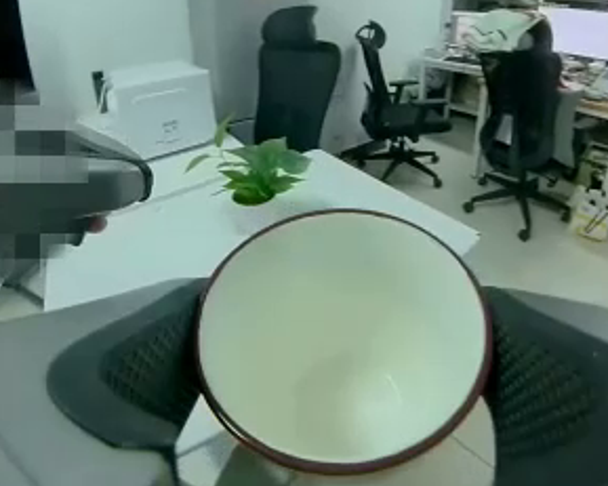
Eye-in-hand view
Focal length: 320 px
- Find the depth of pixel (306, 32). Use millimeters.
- That's 969 millimeters.
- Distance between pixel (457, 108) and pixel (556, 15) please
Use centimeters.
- Looks like 147 centimeters.
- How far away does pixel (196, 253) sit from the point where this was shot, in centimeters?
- Maybe 66 centimeters.
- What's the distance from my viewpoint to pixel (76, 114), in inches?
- 58 inches from the camera.
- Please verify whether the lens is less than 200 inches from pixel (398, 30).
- yep
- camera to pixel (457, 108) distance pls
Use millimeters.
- The camera is 2881 millimeters from pixel (457, 108).
